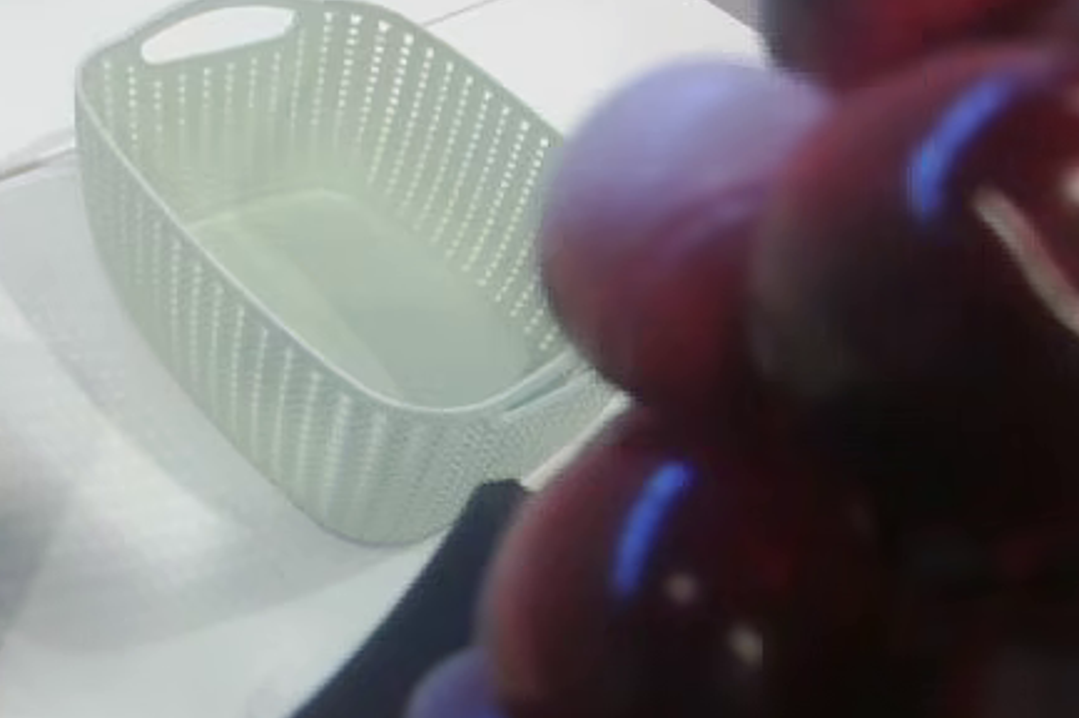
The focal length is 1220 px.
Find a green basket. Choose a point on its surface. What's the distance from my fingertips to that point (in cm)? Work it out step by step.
Where the fingertips would meet: pixel (627, 568), depth ≈ 12.0 cm
Green basket: pixel (312, 198), depth ≈ 54.9 cm
Ahead = object depth - fingertip depth = 54.9 - 12.0 = 42.9 cm
Right of the fingertips ≈ -13.3 cm
Down from the fingertips ≈ -5.3 cm
Distance = sqrt(ahead^2 + right^2 + down^2) = sqrt(42.9^2 + (-13.3)^2 + (-5.3)^2) = 45.2 cm
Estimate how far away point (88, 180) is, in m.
0.439
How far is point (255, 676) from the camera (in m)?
0.379
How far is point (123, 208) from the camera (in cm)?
41.5
